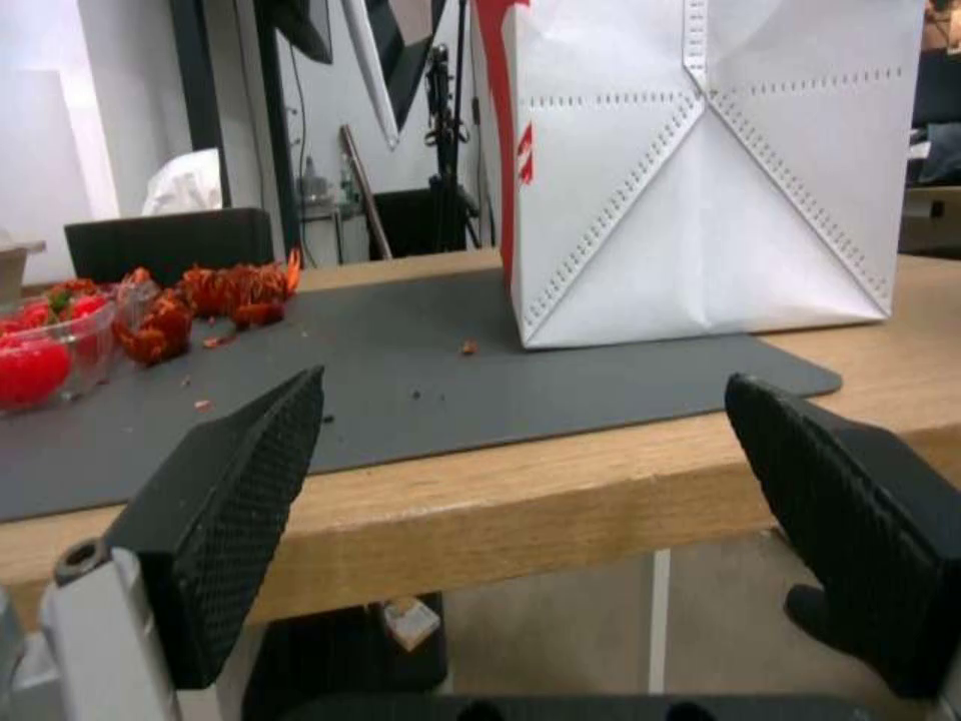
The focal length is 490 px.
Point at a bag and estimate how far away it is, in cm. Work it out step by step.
Pixel: (702, 170)
Endpoints: (514, 174), (905, 174)
Size in the image = 905 − 514 = 391 px
True size ≈ 19.8 cm
Depth = focal length × true size / size in the image = 490 × 19.8 / 391 = 24.8 cm
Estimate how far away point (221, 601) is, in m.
0.07
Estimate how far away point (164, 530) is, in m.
0.07
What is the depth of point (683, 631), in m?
1.25
